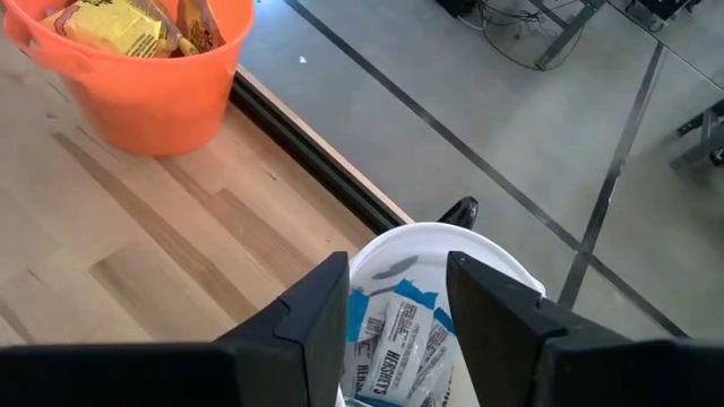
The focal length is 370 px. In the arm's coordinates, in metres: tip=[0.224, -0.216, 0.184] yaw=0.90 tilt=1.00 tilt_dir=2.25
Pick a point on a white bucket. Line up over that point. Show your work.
White bucket: pixel (497, 254)
Spot straight below the gripper: (293, 376)
Offset right in the picture ≈ 0.105 m
Offset up in the picture ≈ 0.062 m
Picture right, in the arm's axes = (cos(yaw), sin(yaw)) = (cos(0.90), sin(0.90)) = (0.622, 0.783)
Picture up, in the arm's axes = (-sin(yaw), cos(yaw)) = (-0.783, 0.622)
Move = offset right × picture right + offset up × picture up = 0.105 × (0.622, 0.783) + 0.062 × (-0.783, 0.622) = (0.017, 0.121) m
Target = tip + move = (0.224, -0.216) + (0.017, 0.121) = (0.241, -0.095) m
Distance to move = √(0.017² + 0.121²) = 0.122 m
Lined up to begin with (within 0.02 m)? 0.122 ≥ 0.02, so no
